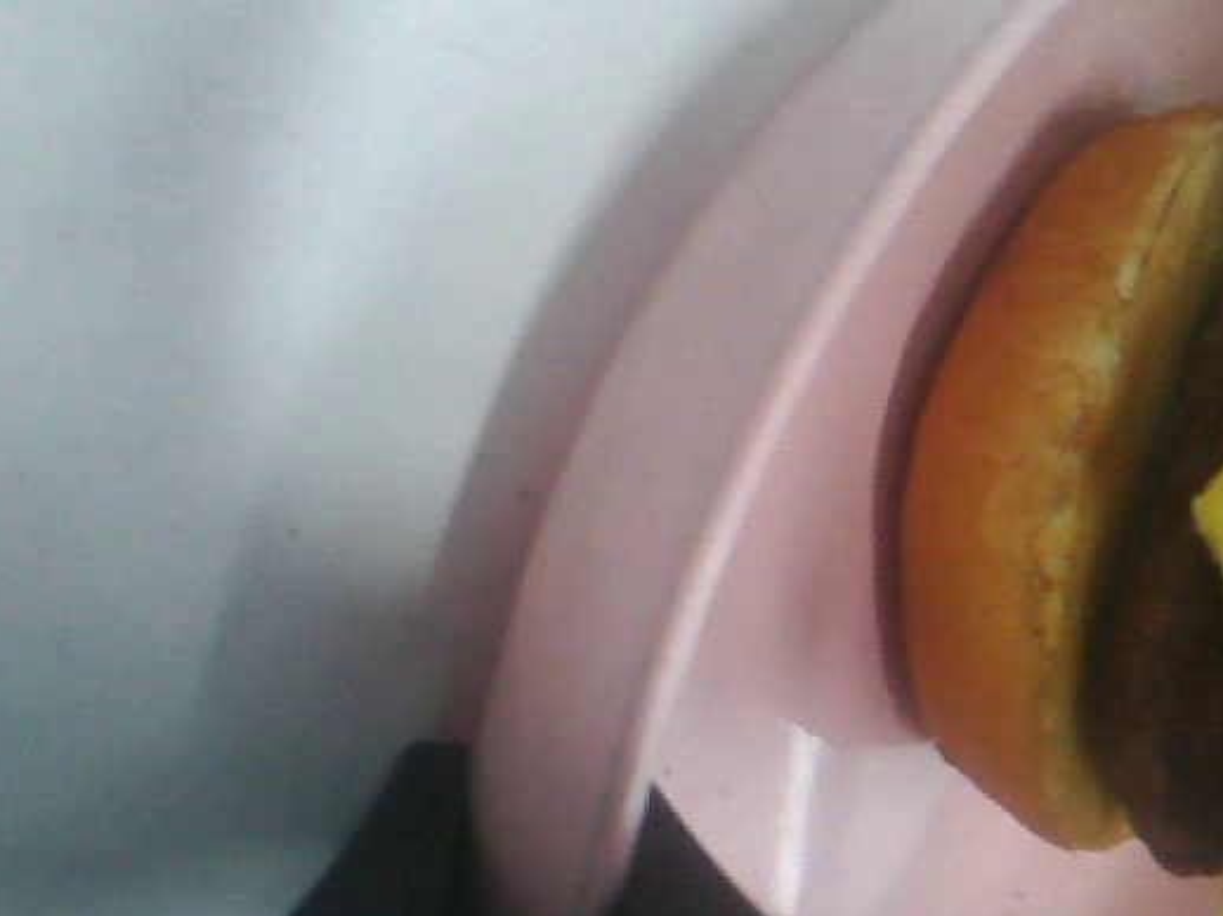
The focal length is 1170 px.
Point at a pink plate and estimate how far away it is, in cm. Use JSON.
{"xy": [794, 707], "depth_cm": 15.1}
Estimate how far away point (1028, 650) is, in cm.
14.0
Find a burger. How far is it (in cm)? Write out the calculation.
Location: (1065, 496)
Opposite edges: (1081, 149), (1081, 848)
Size in the image = 848 − 149 = 699 px
Real size ≈ 8.6 cm
Distance from the camera = focal length × real size ÷ size in the image = 1170 × 8.6 ÷ 699 = 14.4 cm
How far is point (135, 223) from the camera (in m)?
0.09
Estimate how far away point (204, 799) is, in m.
0.10
